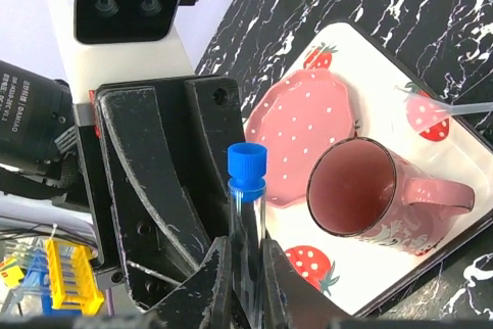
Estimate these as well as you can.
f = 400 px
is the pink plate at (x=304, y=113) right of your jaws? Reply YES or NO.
YES

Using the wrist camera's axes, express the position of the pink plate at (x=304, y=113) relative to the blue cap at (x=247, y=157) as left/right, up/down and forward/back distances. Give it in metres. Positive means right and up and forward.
(0.072, 0.097, 0.425)

